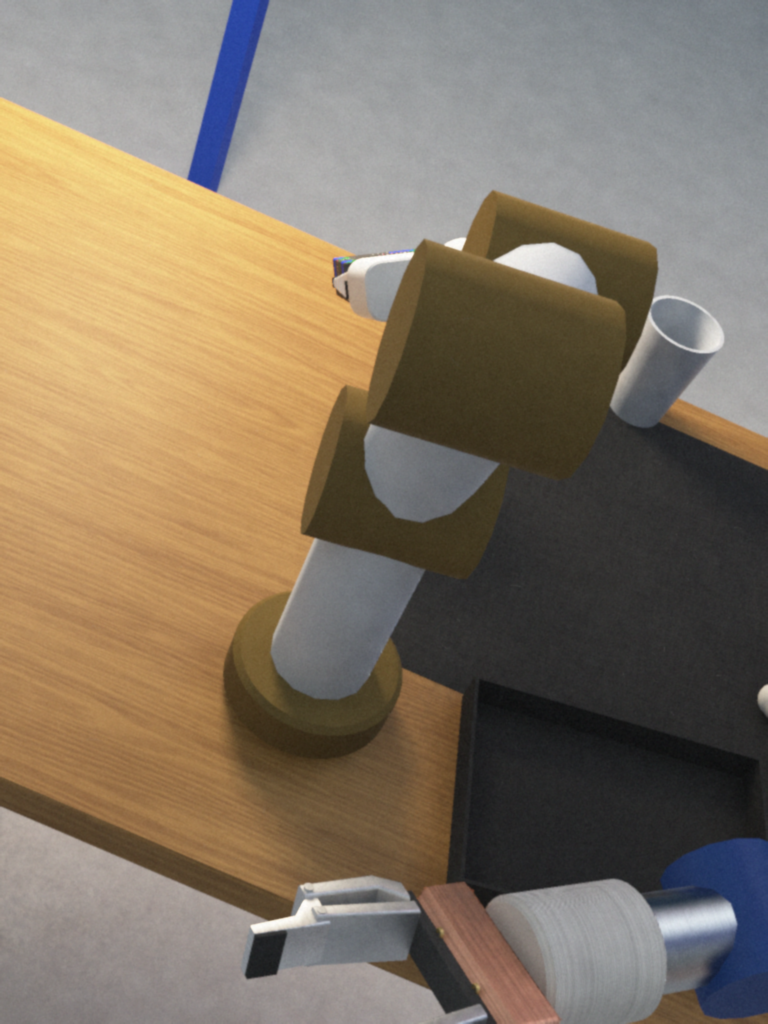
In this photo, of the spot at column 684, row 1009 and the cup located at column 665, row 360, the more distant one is the cup located at column 665, row 360.
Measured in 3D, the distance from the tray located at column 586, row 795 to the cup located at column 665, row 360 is 39.1 centimetres.
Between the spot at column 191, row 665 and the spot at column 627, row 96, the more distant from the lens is the spot at column 627, row 96.
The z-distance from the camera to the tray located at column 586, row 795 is 90.8 centimetres.
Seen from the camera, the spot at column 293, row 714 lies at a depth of 83.9 centimetres.
